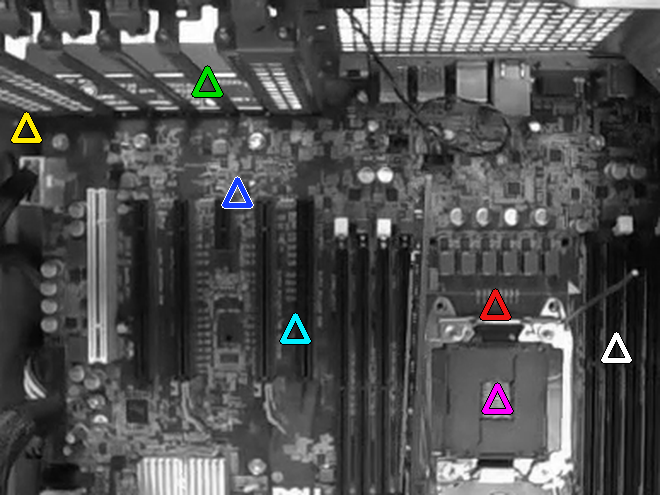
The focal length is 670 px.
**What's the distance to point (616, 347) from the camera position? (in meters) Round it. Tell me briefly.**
About 0.33 m from the camera.

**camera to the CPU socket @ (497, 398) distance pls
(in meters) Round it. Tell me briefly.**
Around 0.33 m.

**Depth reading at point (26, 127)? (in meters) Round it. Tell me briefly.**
Depth: 0.34 m.

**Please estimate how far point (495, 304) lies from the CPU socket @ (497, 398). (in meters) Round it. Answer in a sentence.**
It's about 0.05 m.

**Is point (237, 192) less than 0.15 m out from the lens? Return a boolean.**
false

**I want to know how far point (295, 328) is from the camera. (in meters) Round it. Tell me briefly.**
Roughly 0.34 m.

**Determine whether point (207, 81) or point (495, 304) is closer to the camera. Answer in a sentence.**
Point (207, 81) is in front.

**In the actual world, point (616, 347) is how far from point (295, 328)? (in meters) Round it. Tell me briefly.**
Roughly 0.16 m in a straight line.

